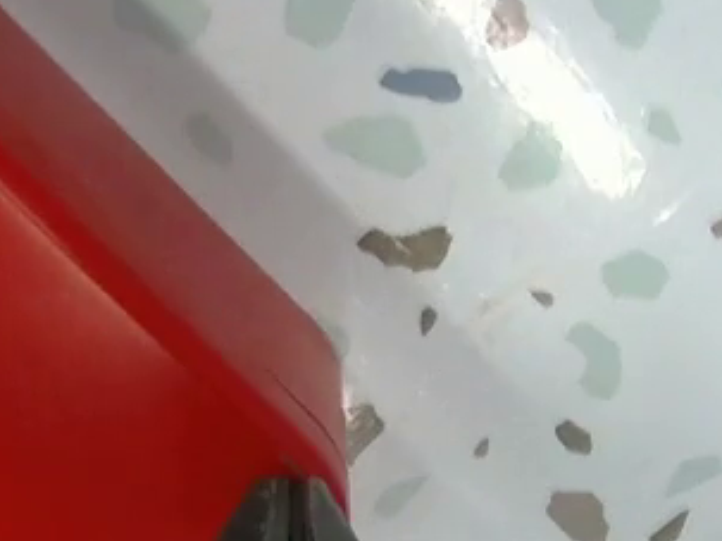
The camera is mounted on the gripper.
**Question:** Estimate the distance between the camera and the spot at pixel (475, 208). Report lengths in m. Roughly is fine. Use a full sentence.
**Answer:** The spot at pixel (475, 208) has a depth from the camera of 0.20 m.

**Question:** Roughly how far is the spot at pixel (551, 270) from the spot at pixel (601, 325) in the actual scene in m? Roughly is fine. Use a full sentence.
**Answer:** The 3D distance between the spot at pixel (551, 270) and the spot at pixel (601, 325) comes to 0.02 m.

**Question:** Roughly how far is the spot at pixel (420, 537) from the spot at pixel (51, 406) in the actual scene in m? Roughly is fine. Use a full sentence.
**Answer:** The distance from the spot at pixel (420, 537) to the spot at pixel (51, 406) is 0.12 m.

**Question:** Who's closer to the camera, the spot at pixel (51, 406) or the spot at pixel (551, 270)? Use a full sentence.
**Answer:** Of the spot at pixel (551, 270) and the spot at pixel (51, 406), the one nearer the lens is the spot at pixel (51, 406).

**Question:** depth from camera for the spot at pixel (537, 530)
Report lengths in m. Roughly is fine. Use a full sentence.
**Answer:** From where the picture was taken, the spot at pixel (537, 530) is about 0.23 m away.

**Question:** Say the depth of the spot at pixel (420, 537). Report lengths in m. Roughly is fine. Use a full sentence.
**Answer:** The picture puts the spot at pixel (420, 537) at a depth of 0.22 m.

